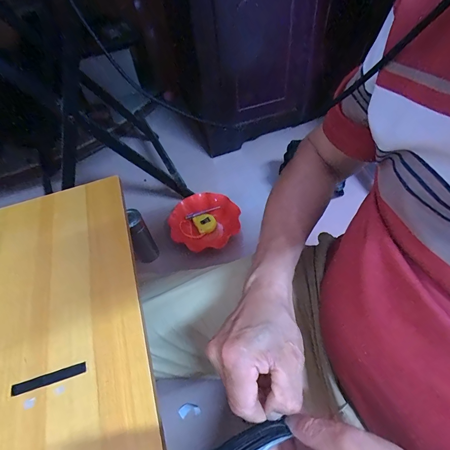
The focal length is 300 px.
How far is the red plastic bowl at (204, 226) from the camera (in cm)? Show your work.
Endpoints: (167, 222), (240, 222)
Actual size ≈ 23.8 cm
Apparent size = 240 - 167 = 73 px
Distance from the camera = focal length * actual size / apparent size = 300 * 23.8 / 73 = 97.8 cm
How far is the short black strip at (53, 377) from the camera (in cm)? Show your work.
Endpoints: (10, 392), (86, 366)
Actual size ≈ 7.8 cm
Apparent size = sqrt((86 - 10)^2 + (392 - 366)^2) = 80 px
Distance from the camera = focal length * actual size / apparent size = 300 * 7.8 / 80 = 29.2 cm
